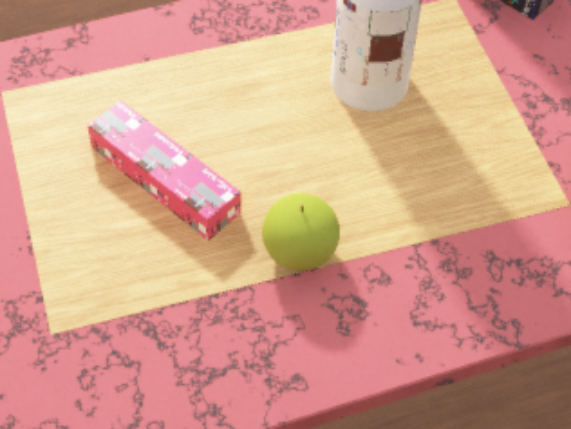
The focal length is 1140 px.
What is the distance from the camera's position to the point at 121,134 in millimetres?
1186

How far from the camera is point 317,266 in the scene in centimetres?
111.7

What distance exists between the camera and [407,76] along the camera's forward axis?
1.249 meters

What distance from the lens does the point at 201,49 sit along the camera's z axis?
131.1cm

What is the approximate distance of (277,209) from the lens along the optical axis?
1.105m

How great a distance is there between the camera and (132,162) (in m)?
1.168

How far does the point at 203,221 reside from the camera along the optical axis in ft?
3.729

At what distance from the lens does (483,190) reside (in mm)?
1203

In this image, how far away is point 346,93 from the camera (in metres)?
1.254
